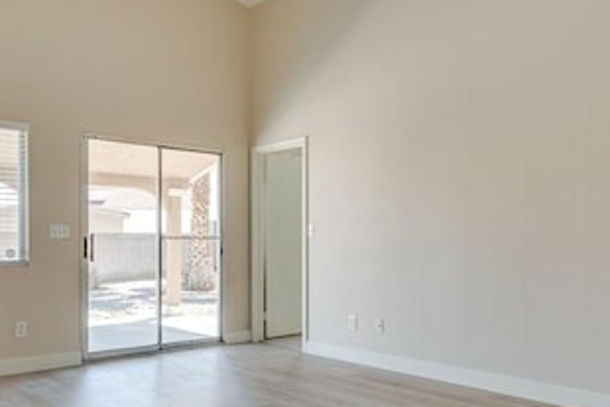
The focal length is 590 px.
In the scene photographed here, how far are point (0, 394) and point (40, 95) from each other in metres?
2.55

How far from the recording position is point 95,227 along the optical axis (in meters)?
5.38

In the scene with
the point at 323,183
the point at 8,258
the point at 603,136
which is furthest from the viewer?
the point at 323,183

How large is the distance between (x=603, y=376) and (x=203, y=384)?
9.41ft

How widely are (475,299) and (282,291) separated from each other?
9.23 feet

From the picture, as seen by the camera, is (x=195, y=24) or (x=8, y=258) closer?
(x=8, y=258)

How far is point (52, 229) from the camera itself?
5095 mm

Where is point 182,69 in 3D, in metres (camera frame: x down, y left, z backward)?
(-1.36, 1.28, -6.16)

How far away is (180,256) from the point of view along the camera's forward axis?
6.17 m

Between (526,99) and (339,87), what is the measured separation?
6.34ft

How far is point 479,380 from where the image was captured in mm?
4465

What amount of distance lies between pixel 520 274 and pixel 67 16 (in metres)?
4.42

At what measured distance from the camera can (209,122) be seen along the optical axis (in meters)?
6.35

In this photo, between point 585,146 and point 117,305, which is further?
point 117,305

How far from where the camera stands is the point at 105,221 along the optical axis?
5.48 metres

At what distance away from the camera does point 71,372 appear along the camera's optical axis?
16.0ft

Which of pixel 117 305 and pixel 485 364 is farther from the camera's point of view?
pixel 117 305

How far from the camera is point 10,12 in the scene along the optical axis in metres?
5.02

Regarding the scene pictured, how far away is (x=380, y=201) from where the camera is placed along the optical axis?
5310 millimetres

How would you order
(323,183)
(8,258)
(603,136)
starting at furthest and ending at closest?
1. (323,183)
2. (8,258)
3. (603,136)

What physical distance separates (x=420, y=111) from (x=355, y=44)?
1.06 m

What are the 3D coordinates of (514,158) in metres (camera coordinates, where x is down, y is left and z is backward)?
(-0.32, -1.53, -4.41)

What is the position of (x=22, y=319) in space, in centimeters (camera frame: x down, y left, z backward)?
(101, 244, -490)
